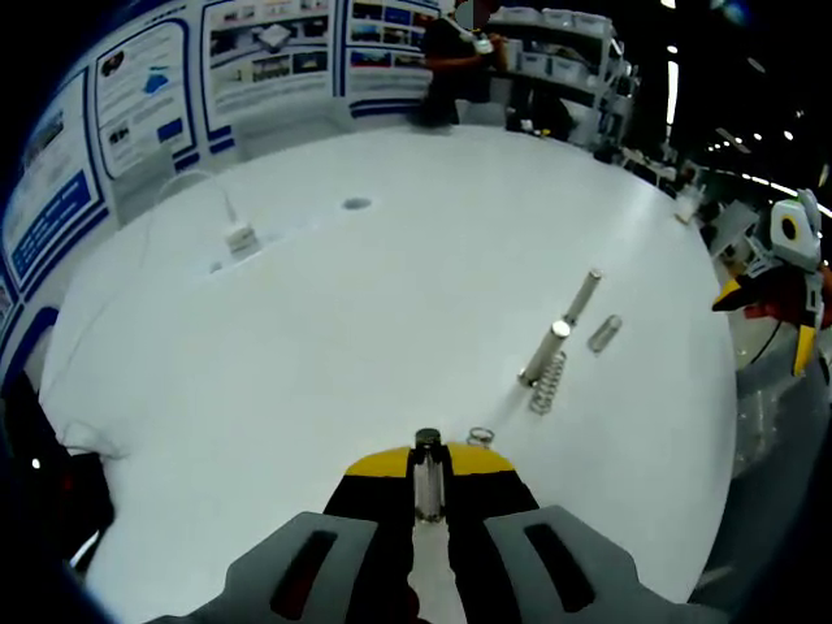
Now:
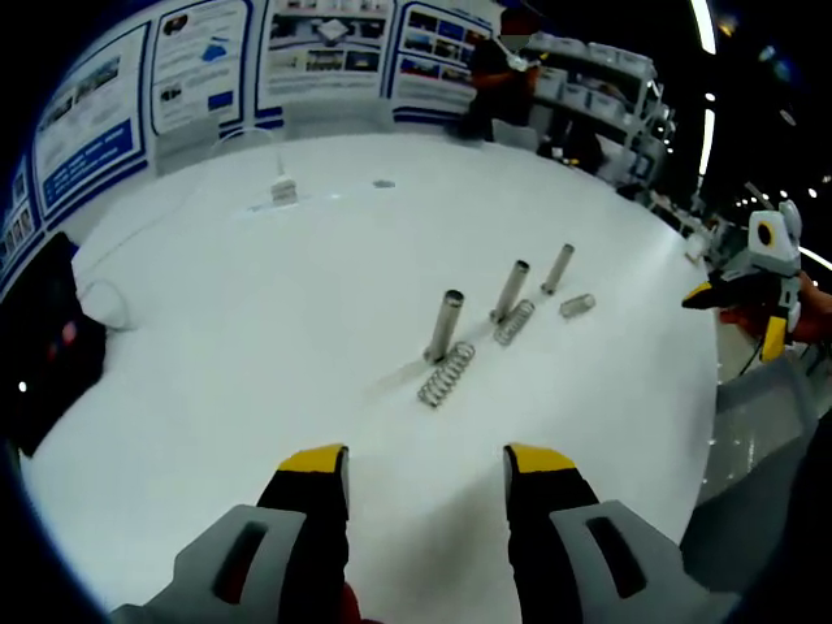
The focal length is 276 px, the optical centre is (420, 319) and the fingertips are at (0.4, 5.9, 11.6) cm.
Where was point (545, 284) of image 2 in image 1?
[567, 314]
